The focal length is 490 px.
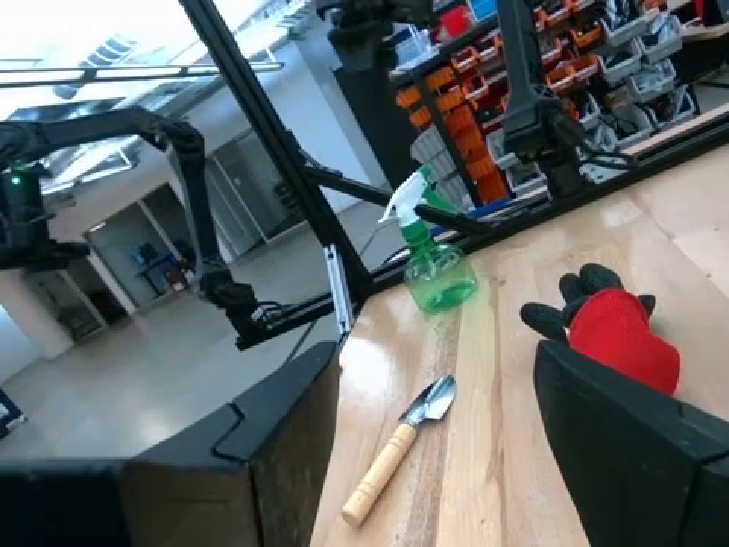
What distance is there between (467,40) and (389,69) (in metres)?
1.895

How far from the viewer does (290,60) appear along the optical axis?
486.9cm

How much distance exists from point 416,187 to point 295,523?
0.564 meters

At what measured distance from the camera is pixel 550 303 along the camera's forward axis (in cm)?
50.4

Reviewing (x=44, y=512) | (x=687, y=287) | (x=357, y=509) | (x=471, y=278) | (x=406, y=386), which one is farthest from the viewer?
(x=471, y=278)

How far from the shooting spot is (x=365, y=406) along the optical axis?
0.514 meters

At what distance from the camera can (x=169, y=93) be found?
505.7cm

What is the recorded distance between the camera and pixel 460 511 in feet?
1.060

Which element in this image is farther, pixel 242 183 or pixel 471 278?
pixel 242 183

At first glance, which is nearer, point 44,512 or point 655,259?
point 44,512

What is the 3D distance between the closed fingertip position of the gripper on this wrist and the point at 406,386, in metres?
0.412

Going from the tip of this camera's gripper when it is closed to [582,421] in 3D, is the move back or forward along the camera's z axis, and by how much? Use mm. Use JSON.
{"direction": "back", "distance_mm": 26}

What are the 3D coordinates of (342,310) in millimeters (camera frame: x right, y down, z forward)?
(-33, 57, 762)

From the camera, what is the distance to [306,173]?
76.9 centimetres

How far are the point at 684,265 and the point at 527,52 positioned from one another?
1.260 feet

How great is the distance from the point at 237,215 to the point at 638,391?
5075mm

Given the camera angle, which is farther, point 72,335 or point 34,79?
point 72,335

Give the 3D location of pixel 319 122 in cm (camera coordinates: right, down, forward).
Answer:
(-44.3, -151.5, 494.8)

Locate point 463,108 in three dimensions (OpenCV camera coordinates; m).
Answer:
(0.520, -0.859, 2.534)

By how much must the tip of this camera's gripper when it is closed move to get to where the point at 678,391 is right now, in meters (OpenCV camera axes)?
(0.192, 0.059, 0.204)

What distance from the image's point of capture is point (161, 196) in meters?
4.969

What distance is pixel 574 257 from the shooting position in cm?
56.7

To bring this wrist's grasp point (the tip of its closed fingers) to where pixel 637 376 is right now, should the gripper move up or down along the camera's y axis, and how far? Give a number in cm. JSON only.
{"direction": "down", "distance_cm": 4.3}

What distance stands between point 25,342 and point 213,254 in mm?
4858

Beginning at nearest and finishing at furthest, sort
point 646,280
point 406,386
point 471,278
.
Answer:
point 646,280
point 406,386
point 471,278

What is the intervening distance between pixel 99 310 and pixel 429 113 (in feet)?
12.931

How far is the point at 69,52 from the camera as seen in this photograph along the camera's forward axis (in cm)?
419.8
